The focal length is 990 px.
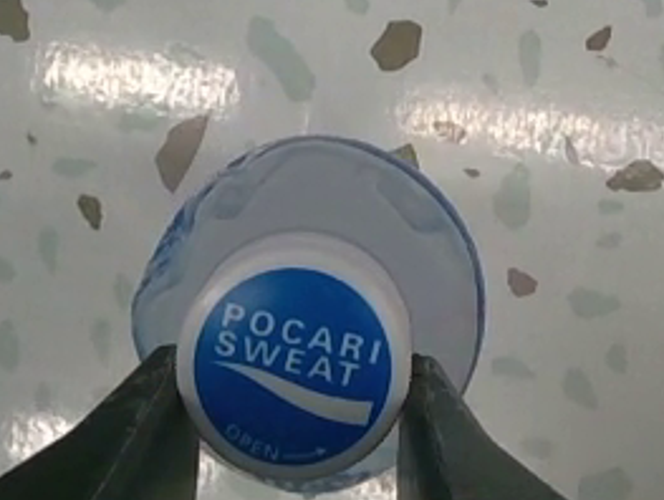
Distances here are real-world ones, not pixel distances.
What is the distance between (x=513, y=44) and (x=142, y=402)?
239 mm

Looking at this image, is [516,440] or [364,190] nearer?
[364,190]

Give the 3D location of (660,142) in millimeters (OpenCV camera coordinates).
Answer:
(110, -36, 326)

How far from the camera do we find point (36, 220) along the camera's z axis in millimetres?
332

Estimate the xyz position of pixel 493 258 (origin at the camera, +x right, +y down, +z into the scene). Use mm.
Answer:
(54, 3, 331)

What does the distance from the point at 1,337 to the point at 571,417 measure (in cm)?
19.5

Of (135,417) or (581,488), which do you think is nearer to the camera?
(135,417)

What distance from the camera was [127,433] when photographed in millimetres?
108

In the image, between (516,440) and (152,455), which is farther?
(516,440)

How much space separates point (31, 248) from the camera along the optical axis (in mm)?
333

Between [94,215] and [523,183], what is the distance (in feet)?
0.473

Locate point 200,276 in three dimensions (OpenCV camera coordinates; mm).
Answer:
(-20, 4, 148)

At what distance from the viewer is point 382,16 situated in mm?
324

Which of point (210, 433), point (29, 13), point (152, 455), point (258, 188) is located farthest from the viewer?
point (29, 13)

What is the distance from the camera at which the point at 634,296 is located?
33.1 centimetres

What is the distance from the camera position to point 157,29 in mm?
326

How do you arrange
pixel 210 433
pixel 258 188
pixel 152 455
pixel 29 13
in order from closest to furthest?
pixel 152 455
pixel 210 433
pixel 258 188
pixel 29 13

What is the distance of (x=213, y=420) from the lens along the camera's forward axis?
0.121 metres

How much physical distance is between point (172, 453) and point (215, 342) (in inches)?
0.86

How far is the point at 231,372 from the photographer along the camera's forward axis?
0.399ft

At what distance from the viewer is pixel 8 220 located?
0.333 m

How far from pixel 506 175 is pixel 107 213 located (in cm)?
13.4
